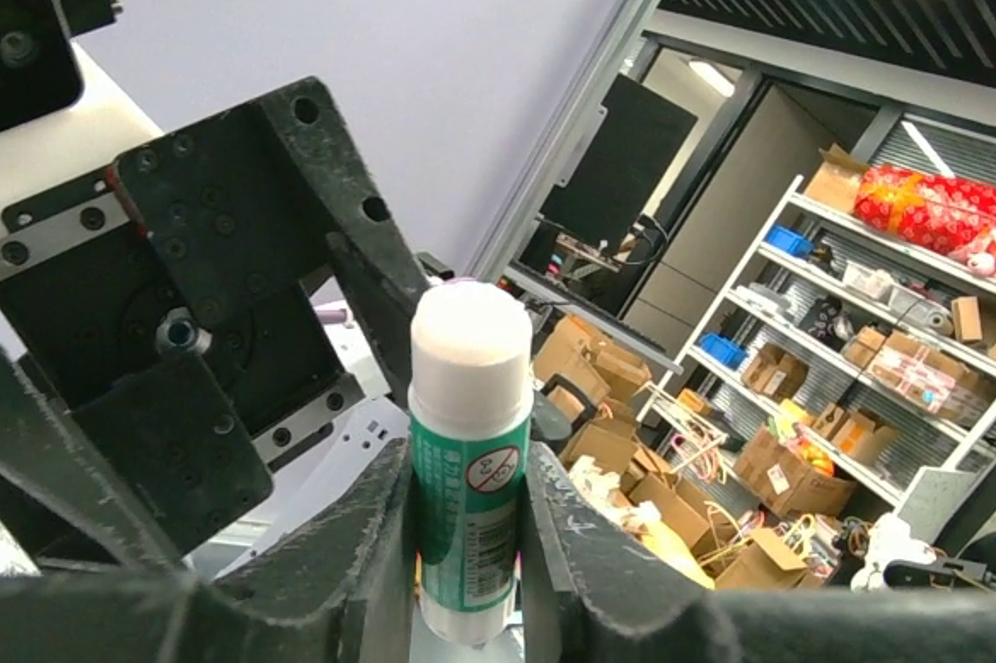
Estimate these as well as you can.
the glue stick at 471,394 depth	10.5 cm
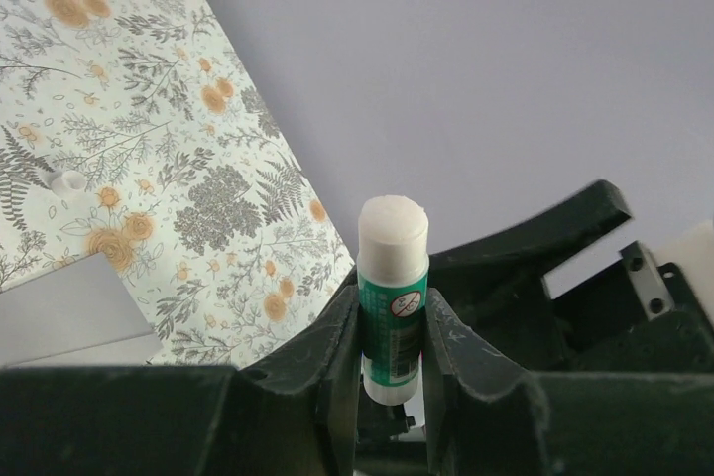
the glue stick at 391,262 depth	10.6 cm
